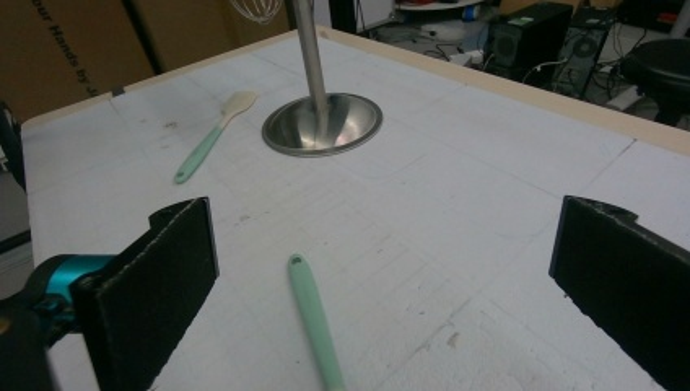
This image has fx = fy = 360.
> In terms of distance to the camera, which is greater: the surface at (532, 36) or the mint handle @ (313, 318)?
The surface at (532, 36).
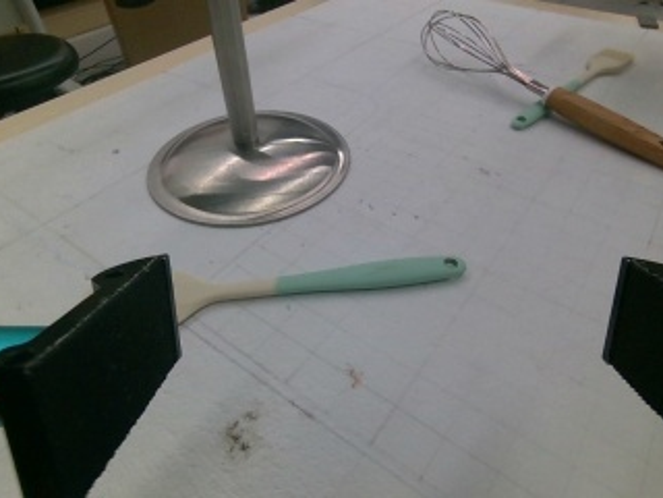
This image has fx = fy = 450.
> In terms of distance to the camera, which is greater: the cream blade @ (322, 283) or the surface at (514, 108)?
The surface at (514, 108).
